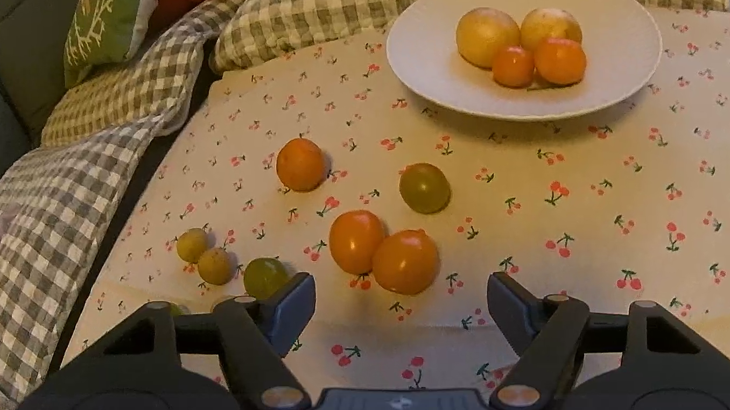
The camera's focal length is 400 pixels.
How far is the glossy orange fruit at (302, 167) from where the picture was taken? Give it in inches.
10.8in, roughly.
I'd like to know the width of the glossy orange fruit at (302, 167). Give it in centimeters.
Best guess: 3.8cm.
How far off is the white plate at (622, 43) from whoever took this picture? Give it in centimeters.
The depth is 25.1cm.
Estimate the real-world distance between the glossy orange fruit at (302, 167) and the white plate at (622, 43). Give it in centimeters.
My estimate is 25.2cm.
